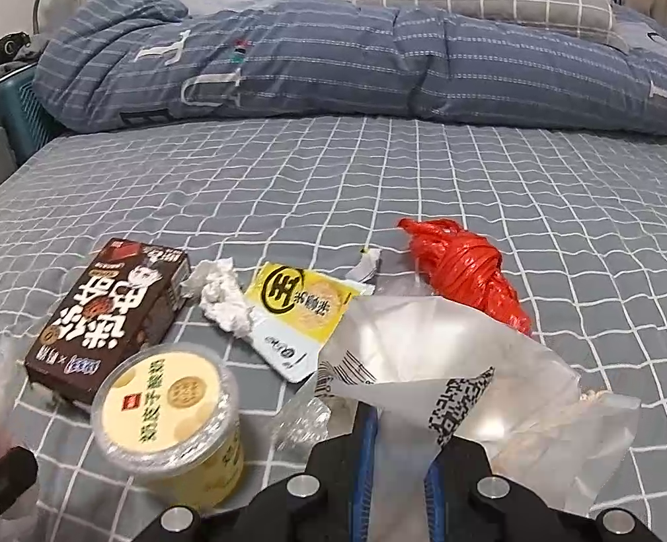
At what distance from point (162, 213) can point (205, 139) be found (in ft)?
0.982

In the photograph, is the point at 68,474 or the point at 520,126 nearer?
the point at 68,474

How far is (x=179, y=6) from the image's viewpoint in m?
0.972

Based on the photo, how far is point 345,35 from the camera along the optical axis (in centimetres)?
66.8

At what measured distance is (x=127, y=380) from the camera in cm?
21.0

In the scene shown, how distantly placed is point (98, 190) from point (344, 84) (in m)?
0.478

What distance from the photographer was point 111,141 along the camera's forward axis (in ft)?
2.723

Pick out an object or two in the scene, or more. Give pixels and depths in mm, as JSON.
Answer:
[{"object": "rolled blue duvet", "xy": [391, 71], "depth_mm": 679}, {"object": "yellow wrapper", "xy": [299, 309], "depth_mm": 313}, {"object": "crumpled tissue", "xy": [219, 295], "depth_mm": 322}, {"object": "red plastic bag", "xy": [464, 269], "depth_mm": 283}, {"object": "grey checked bed", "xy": [656, 275], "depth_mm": 328}, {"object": "frosted white drawstring bag", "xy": [457, 361], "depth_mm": 118}]

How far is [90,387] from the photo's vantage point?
0.772 feet

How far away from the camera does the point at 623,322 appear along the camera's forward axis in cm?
28.9

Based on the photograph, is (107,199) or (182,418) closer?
(182,418)

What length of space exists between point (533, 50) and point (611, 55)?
193 mm

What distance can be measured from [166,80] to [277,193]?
51.3 centimetres

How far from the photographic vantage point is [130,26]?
33.23 inches

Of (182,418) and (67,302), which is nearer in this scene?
(182,418)

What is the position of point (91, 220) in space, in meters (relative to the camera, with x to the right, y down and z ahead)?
(-0.358, -0.080, 0.521)

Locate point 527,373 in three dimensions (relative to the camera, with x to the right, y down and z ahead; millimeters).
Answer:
(59, 31, 113)

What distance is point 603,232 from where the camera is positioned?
40.2 cm
